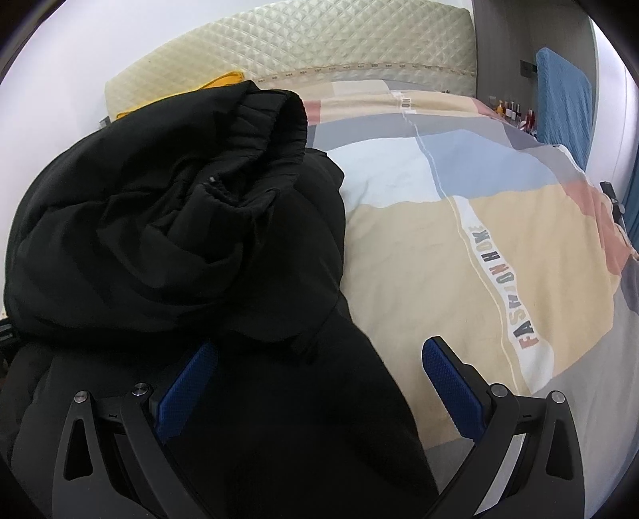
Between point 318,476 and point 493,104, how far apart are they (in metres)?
1.31

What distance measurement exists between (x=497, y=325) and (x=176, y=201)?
19.9 cm

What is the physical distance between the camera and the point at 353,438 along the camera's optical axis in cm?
8.6

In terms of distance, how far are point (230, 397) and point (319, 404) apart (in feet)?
0.14

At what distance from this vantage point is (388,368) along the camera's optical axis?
0.445 feet

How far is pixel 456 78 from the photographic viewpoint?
2.153 ft

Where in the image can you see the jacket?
(172, 240)

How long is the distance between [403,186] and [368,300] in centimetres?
16.8

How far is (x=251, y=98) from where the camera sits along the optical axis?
0.10m

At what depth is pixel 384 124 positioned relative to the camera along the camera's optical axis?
394 millimetres

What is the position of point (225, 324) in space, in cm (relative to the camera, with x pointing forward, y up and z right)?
(9.8, -2.5, -4.0)

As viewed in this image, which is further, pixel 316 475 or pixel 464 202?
pixel 464 202

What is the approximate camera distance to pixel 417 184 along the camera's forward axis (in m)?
0.27

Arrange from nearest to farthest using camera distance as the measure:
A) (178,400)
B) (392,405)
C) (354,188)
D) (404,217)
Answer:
(178,400) < (392,405) < (404,217) < (354,188)

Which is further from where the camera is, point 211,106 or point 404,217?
point 404,217

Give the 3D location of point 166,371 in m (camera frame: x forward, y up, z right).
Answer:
(0.074, -0.040, -0.057)

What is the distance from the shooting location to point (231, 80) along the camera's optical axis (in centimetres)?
64.5

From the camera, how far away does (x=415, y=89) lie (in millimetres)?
548

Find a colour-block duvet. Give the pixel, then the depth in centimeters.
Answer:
(419, 280), 17.9 centimeters
